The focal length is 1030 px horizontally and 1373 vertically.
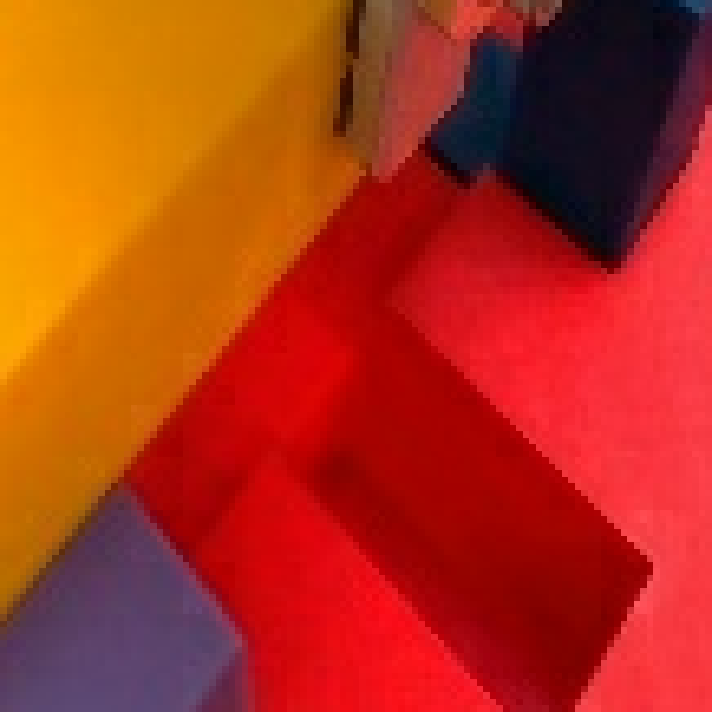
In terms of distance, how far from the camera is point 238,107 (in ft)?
0.370

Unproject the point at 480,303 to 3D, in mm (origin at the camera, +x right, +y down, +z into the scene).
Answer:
(25, -8, 213)

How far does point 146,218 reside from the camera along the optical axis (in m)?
0.106

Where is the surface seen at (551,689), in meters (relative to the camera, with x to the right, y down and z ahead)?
(0.041, 0.053, 0.234)

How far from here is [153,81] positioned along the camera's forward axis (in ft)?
0.367

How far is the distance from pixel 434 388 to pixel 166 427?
55 mm

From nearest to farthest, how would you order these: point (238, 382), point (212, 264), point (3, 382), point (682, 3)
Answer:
point (3, 382), point (212, 264), point (682, 3), point (238, 382)

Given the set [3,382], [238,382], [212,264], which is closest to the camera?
[3,382]

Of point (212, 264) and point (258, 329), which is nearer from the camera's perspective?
point (212, 264)

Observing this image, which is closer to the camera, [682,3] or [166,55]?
[166,55]

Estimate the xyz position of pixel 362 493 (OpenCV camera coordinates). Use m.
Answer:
(0.001, 0.023, 0.242)

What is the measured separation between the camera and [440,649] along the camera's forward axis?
0.187 metres

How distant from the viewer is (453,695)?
0.185 meters

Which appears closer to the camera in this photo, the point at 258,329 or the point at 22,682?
the point at 22,682

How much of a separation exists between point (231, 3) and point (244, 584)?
0.095m

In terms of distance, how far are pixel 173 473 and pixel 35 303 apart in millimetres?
109

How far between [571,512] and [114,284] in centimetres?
12.1

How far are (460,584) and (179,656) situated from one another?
0.397ft

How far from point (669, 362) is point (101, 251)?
13.8 centimetres

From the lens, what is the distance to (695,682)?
0.188 meters

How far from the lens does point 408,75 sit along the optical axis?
0.410ft

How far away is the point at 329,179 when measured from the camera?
143mm

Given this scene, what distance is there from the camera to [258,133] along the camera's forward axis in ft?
0.387
